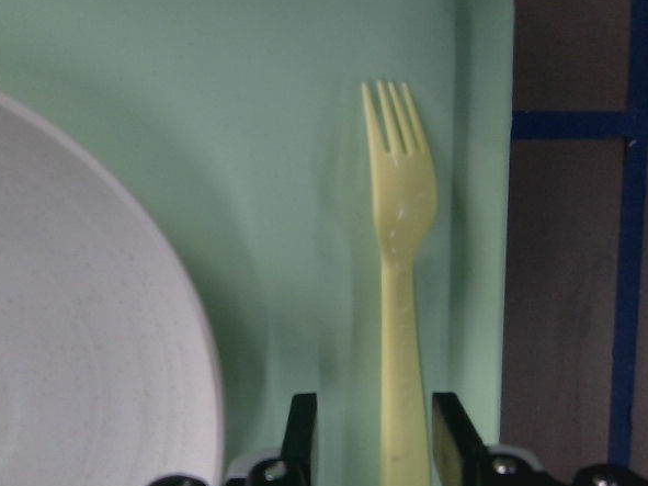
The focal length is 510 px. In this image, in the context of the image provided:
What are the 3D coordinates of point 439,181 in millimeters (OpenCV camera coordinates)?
(38, -21, 169)

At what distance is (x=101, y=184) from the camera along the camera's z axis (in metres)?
0.145

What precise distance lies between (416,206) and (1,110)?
12.1cm

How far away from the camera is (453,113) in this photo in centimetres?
16.8

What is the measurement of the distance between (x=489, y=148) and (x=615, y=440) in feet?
0.409

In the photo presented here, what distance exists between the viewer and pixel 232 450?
0.555ft

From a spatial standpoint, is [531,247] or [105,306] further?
[531,247]

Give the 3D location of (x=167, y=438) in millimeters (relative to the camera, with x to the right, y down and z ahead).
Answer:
(-48, 60, 158)

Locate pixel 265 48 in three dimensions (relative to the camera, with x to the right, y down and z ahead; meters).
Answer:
(-0.018, -0.060, 0.158)

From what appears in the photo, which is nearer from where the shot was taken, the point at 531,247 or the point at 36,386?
the point at 36,386

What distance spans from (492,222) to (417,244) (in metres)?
0.027

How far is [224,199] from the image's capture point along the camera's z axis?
16.1 cm

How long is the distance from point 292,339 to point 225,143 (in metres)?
0.067

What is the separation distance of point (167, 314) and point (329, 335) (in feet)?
0.172

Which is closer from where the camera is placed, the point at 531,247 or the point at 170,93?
the point at 170,93

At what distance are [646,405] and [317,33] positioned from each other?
7.24 inches

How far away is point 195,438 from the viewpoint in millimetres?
156

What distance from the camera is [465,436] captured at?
12.8 cm

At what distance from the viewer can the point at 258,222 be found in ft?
0.534

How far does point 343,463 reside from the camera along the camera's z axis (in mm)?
175

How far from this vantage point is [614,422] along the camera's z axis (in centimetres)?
19.2
